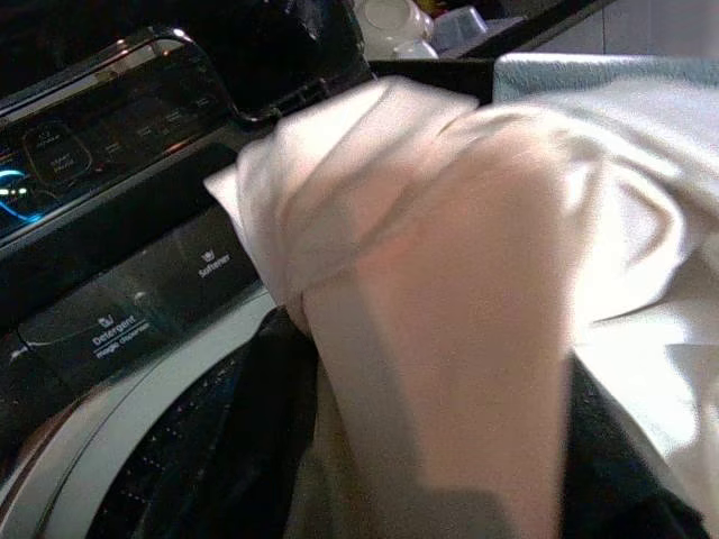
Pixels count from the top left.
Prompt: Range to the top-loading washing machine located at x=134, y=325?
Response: The camera is 29.8 cm from the top-loading washing machine located at x=134, y=325.

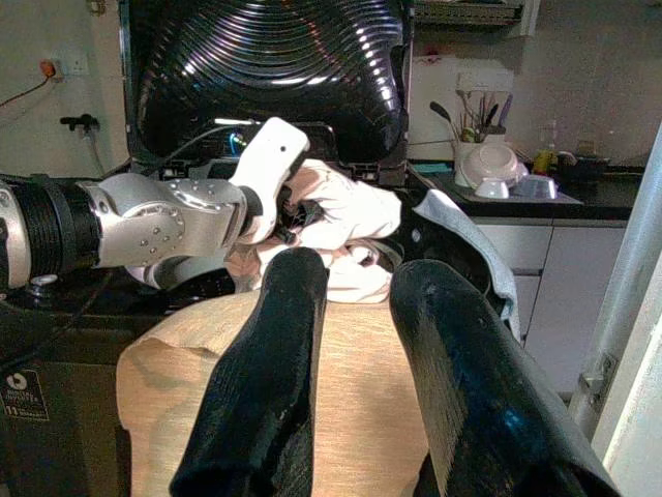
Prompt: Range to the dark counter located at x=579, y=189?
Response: The camera is 93.2 cm from the dark counter located at x=579, y=189.

